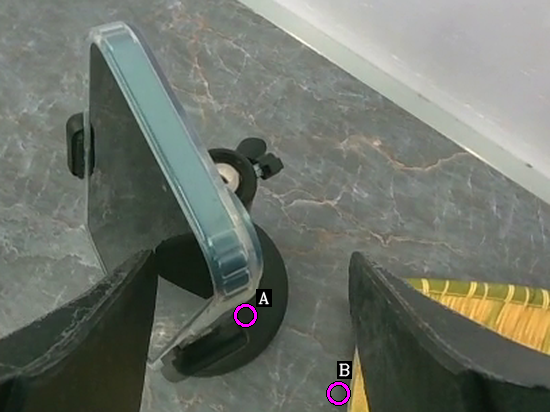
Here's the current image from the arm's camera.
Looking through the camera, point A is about 13.4in away.
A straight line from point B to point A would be 3.1in long.
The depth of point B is 13.5in.
